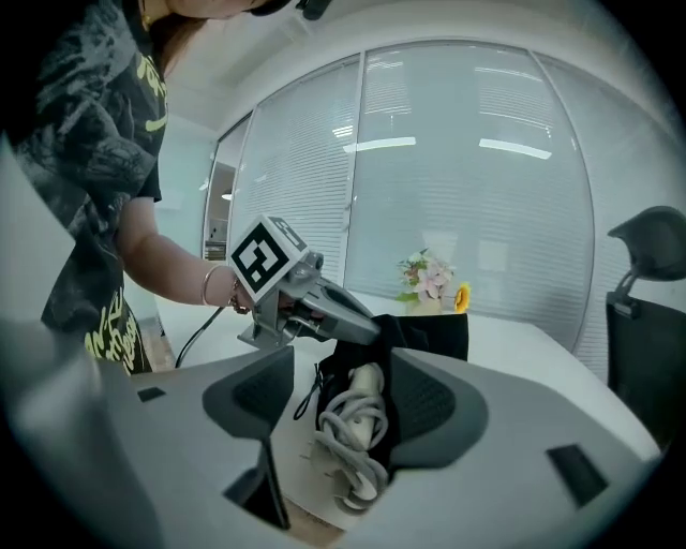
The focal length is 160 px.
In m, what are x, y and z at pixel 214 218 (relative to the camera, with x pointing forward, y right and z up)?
(1.728, -1.692, 0.679)

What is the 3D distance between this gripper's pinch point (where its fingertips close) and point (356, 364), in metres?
0.09

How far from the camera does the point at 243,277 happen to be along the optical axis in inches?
5.75

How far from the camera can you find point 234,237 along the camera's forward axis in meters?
1.18

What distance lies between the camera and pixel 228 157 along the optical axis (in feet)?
4.72

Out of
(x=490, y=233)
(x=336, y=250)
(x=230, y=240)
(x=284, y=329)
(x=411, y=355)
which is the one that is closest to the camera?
(x=411, y=355)

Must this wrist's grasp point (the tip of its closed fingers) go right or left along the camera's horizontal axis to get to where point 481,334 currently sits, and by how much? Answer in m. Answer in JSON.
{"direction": "right", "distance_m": 0.379}

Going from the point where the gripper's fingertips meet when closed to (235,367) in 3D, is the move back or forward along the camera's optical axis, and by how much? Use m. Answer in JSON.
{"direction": "back", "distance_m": 0.057}

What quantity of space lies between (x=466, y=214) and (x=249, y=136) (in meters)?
1.78

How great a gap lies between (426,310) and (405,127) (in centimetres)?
76.0

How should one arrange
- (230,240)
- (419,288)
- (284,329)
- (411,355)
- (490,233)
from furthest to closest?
(230,240) → (490,233) → (419,288) → (284,329) → (411,355)

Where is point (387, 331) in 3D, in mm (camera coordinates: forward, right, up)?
(176, 50, -72)

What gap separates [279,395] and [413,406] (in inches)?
2.71

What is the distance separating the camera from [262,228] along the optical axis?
143 millimetres

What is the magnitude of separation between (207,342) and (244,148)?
1658 millimetres

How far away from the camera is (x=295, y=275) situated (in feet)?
0.53

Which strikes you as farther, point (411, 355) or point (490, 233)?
point (490, 233)

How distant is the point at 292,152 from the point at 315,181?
335 mm

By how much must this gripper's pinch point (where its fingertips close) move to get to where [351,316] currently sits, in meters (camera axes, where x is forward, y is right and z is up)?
(0.066, 0.014, 0.002)

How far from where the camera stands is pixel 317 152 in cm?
76.8

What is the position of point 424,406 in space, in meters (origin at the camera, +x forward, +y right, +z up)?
(0.055, 0.037, -0.062)

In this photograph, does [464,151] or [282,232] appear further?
[464,151]

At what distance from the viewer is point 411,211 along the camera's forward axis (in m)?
0.58

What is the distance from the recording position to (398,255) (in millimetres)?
620

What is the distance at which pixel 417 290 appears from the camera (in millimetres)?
338

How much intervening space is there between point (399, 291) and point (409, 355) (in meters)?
0.58

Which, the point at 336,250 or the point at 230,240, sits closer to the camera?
the point at 336,250
